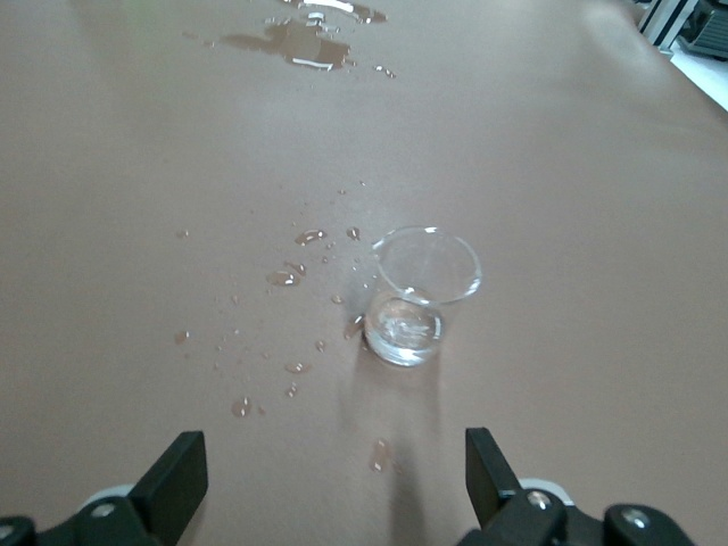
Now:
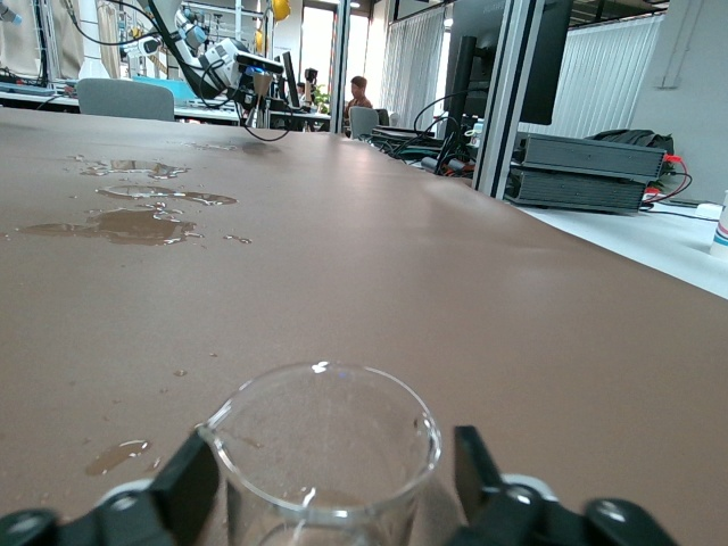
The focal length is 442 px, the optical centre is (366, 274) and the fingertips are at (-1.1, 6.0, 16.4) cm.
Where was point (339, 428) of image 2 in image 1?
[433, 263]
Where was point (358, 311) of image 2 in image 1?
[471, 165]
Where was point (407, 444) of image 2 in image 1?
[465, 280]
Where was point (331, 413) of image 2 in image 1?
[431, 254]
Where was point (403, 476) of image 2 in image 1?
[459, 292]
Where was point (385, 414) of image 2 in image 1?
[458, 262]
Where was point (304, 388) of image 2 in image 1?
[420, 239]
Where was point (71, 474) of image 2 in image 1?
[288, 241]
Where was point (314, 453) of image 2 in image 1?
[417, 270]
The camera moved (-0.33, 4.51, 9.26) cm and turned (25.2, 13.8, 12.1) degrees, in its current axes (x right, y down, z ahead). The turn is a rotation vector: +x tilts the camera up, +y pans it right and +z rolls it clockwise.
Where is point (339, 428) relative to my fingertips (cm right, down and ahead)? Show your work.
In image 1: (433, 263)
Lens distortion: small, but the shift is too small to rely on once the turn is undone
Depth by eye ≈ 16.7 cm
Right of the camera = (x - centre x) × depth / focal length = (339 - 366) × 16.7 / 442 = -1.0 cm
Down from the camera = (y - centre y) × depth / focal length = (428 - 274) × 16.7 / 442 = 5.8 cm
Offset = (right, down, depth) - fingertips = (-1.0, 5.8, 16.7) - (-1.1, 6.0, 16.4) = (0.1, -0.2, 0.3) cm
Between the fingers? yes
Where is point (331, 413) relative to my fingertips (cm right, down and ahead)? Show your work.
In image 1: (431, 254)
Lens distortion: too large to triangulate
Depth by eye ≈ 17.2 cm
Right of the camera = (x - centre x) × depth / focal length = (331 - 366) × 17.2 / 442 = -1.4 cm
Down from the camera = (y - centre y) × depth / focal length = (413 - 274) × 17.2 / 442 = 5.4 cm
Offset = (right, down, depth) - fingertips = (-1.4, 5.4, 17.2) - (-1.1, 6.0, 16.4) = (-0.3, -0.6, 0.8) cm
Between the fingers? maybe
